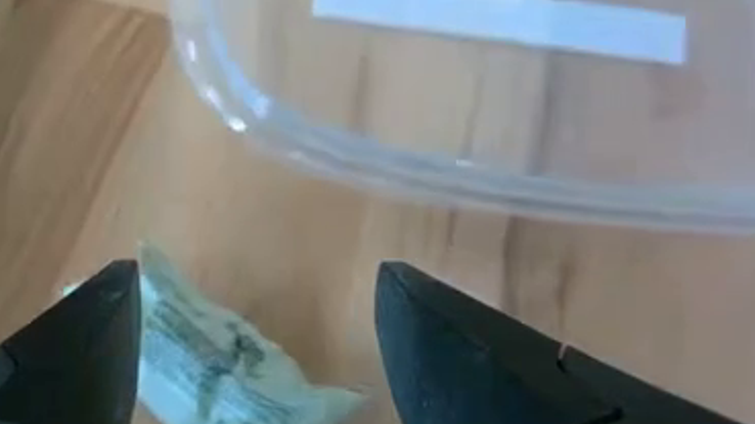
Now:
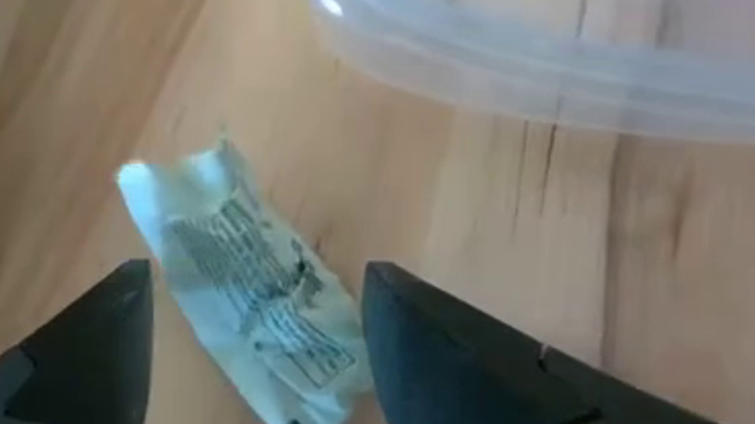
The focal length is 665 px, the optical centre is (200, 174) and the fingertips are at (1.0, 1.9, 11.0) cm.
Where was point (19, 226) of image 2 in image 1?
out of view
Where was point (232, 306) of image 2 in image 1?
[183, 390]
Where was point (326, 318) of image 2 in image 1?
[271, 384]
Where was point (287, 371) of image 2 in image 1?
out of view
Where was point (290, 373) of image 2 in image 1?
out of view
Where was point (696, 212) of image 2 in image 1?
[579, 281]
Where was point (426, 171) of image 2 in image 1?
[343, 252]
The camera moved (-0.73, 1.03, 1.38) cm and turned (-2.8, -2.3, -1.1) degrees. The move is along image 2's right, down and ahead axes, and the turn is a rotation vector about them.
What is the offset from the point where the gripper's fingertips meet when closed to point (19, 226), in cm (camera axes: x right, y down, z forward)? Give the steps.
Same point in image 1: out of view, so can't triangulate
Depth ≈ 12.7 cm
Right of the camera = (x - centre x) × depth / focal length = (19 - 200) × 12.7 / 665 = -3.5 cm
Down from the camera = (y - centre y) × depth / focal length = (226 - 174) × 12.7 / 665 = 1.0 cm
From the fingertips = (right, down, depth) - fingertips = (-3.5, 1.0, 12.7) - (1.0, 1.9, 11.0) = (-4.5, -0.9, 1.7) cm
Between the fingers? no
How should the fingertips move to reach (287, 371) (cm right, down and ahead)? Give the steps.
Same point in image 1: out of view, so can't triangulate
Depth ≈ 11.1 cm
Right of the camera = (x - centre x) × depth / focal length = (287 - 200) × 11.1 / 665 = 1.5 cm
Down from the camera = (y - centre y) × depth / focal length = (371 - 174) × 11.1 / 665 = 3.3 cm
From the fingertips = (right, down, depth) - fingertips = (1.5, 3.3, 11.1) - (1.0, 1.9, 11.0) = (0.5, 1.4, 0.1) cm
Between the fingers? maybe
